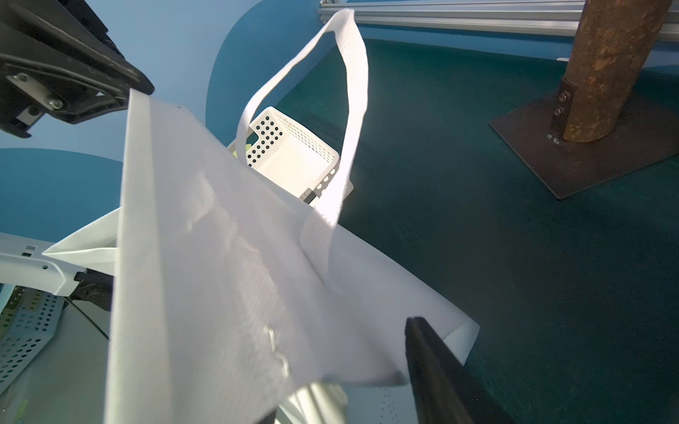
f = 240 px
With the gripper as reference, the dark base plate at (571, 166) sits to the right.
The gripper's remaining advance to be level with the dark base plate is 21.1 centimeters.
